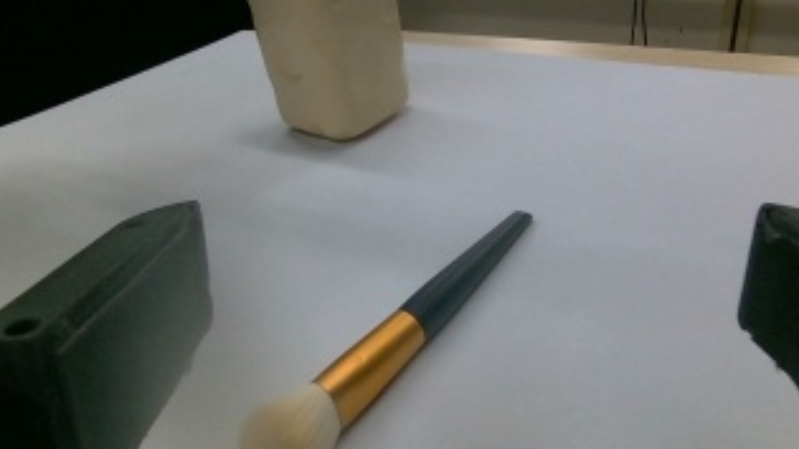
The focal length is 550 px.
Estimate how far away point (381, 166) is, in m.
0.355
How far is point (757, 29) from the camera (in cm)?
131.7
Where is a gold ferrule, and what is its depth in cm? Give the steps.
Pixel: (374, 361)
Edge pixels: (334, 400), (414, 319)
Size in the image = sqrt((414 - 334)^2 + (400 - 319)^2) = 114 px
Actual size: about 4.3 cm
Distance = focal length * actual size / size in the image = 550 * 4.3 / 114 = 20.7 cm
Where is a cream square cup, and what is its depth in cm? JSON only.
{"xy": [323, 3], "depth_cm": 33.7}
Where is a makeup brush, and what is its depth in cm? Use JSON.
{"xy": [290, 432], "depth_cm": 16.8}
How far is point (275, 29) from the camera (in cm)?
36.3
